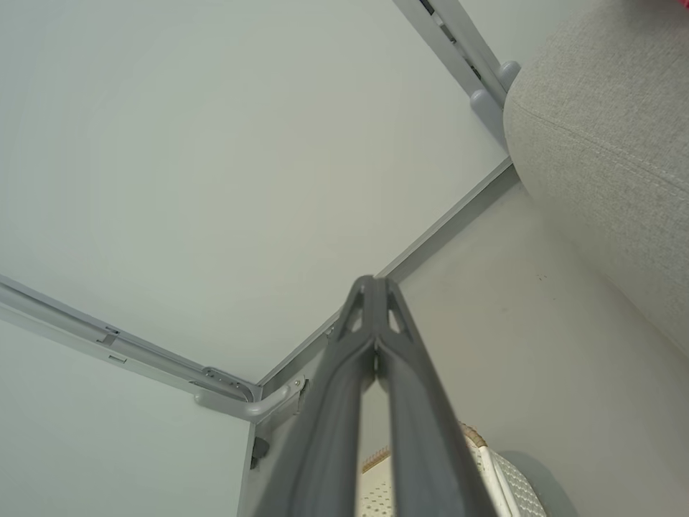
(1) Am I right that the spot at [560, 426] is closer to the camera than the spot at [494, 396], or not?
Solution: Yes.
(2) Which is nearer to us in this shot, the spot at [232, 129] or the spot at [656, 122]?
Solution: Pretty sure it's the spot at [656, 122].
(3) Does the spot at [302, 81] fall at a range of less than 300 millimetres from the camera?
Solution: No.
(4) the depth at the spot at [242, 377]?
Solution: Roughly 983 millimetres from the viewpoint.
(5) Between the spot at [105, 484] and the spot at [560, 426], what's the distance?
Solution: Around 746 millimetres.
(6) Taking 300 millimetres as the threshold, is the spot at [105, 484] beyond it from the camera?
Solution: Yes.
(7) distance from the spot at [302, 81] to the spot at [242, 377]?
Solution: My estimate is 767 millimetres.
